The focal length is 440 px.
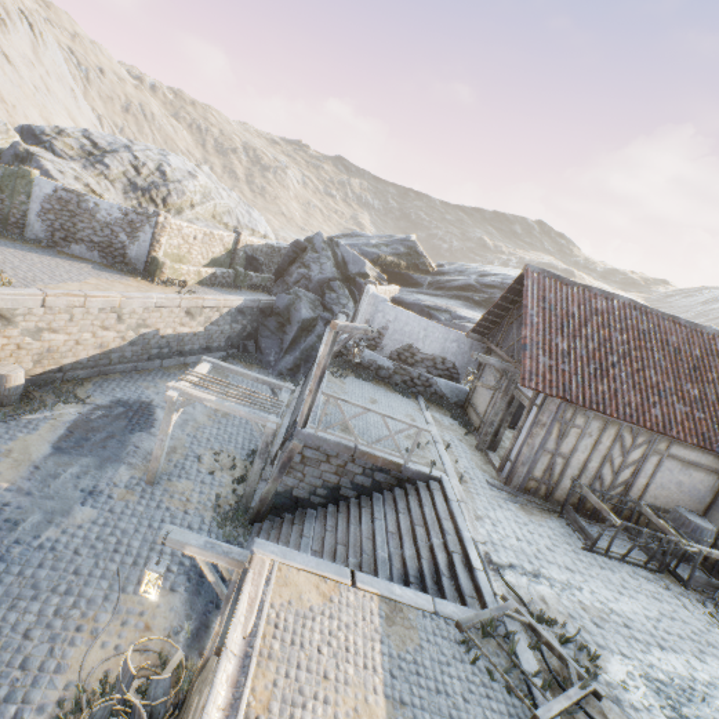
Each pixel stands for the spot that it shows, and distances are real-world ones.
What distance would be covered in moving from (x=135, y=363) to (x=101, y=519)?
931cm

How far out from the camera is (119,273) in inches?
777

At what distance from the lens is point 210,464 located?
1444 cm

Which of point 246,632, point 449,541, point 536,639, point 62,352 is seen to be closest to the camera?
point 246,632

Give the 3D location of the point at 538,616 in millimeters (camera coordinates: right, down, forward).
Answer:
(3029, 4349, 8053)

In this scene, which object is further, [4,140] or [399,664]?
[4,140]

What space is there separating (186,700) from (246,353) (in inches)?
752

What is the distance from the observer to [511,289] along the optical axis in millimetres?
14868

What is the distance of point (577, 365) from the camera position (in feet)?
41.0

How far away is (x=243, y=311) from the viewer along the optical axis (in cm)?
2392

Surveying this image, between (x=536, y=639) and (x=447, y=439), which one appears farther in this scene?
(x=447, y=439)

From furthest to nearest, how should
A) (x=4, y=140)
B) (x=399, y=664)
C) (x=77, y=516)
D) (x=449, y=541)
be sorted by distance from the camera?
1. (x=4, y=140)
2. (x=77, y=516)
3. (x=449, y=541)
4. (x=399, y=664)

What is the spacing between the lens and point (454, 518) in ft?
34.0

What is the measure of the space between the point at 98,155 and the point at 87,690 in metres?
29.1

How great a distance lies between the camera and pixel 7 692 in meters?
6.96

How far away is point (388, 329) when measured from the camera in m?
18.4

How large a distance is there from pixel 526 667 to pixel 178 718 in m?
5.62

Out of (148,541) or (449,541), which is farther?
(148,541)

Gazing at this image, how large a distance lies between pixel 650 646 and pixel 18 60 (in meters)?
79.8

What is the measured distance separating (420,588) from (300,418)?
4.81 m

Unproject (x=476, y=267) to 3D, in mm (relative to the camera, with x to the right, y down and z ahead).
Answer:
(9202, -7426, 35289)

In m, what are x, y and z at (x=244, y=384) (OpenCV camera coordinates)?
(-5.68, 1.17, 21.52)

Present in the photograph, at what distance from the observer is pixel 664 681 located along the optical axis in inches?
313
